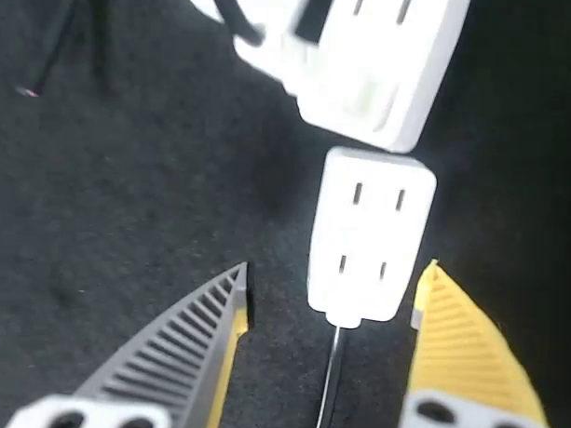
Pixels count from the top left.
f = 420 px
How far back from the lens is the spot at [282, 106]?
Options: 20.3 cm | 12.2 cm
12.2 cm
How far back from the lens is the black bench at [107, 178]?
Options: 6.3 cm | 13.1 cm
13.1 cm
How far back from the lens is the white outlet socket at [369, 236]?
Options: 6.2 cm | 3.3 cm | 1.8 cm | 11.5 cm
11.5 cm
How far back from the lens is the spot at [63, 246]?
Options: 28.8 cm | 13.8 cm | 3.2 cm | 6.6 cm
13.8 cm
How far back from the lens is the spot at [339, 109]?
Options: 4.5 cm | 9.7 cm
9.7 cm
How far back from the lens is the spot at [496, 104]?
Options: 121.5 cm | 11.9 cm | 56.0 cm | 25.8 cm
11.9 cm
